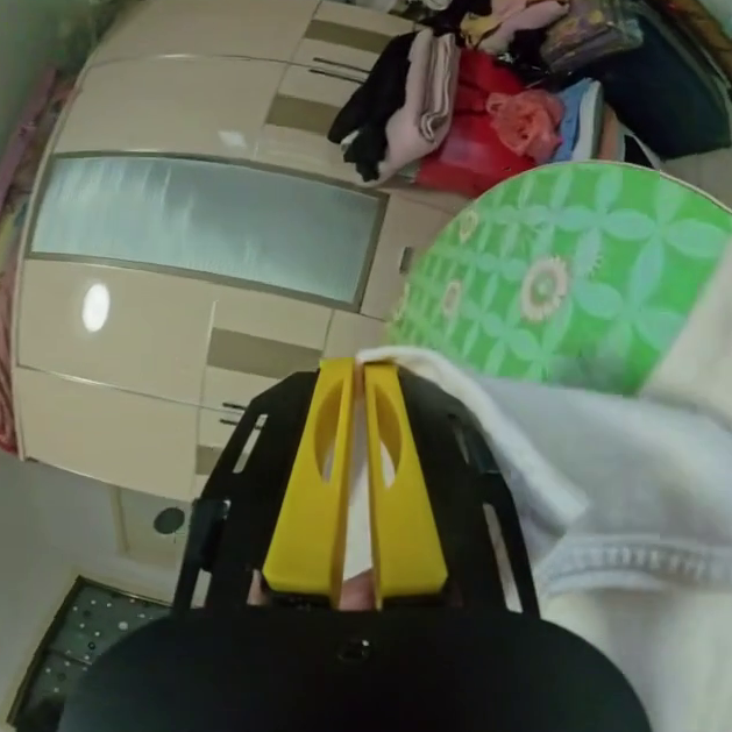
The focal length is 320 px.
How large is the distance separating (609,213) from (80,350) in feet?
5.26

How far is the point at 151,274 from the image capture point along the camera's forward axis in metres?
1.04

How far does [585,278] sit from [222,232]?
116.0 centimetres

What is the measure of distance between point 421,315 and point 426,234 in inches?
25.41

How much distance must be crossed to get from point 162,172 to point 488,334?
1.29 metres

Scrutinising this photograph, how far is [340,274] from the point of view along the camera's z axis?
3.901ft

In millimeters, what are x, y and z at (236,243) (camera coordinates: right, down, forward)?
(-466, -454, 1094)

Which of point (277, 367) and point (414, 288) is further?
point (277, 367)

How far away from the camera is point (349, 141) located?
0.90m

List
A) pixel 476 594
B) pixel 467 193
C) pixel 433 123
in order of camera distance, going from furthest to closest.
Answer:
pixel 467 193, pixel 433 123, pixel 476 594

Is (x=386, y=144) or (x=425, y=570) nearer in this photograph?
(x=425, y=570)

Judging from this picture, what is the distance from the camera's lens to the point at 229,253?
1.10 meters

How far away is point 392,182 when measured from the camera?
1.10 m

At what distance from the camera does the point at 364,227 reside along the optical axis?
116.3 centimetres

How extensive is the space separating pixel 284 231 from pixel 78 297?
88.2 cm

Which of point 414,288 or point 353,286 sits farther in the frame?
point 353,286

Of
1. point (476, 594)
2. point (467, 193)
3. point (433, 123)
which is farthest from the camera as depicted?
point (467, 193)

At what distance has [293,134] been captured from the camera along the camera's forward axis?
1033 millimetres

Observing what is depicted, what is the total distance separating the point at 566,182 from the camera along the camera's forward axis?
30.8 cm

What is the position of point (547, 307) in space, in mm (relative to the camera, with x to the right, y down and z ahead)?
(197, -67, 321)

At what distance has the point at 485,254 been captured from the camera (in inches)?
18.66

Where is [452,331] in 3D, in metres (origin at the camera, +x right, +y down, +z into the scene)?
(0.145, -0.061, 0.536)

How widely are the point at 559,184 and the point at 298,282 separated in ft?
3.21
